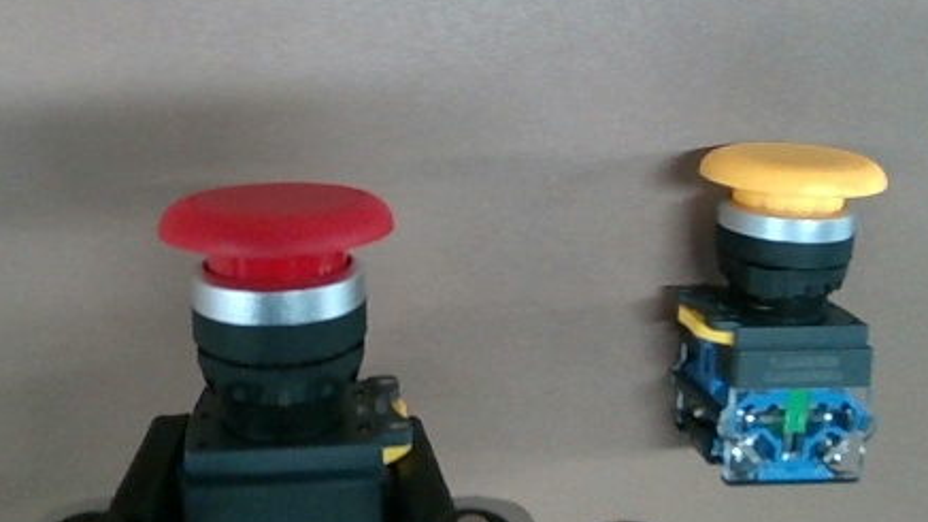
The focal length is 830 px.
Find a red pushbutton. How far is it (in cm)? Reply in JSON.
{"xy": [264, 235], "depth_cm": 12.5}
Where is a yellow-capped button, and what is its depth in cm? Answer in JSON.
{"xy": [775, 177], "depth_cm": 18.0}
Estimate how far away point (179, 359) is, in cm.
20.7
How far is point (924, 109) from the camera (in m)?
0.206
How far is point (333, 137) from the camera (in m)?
0.201
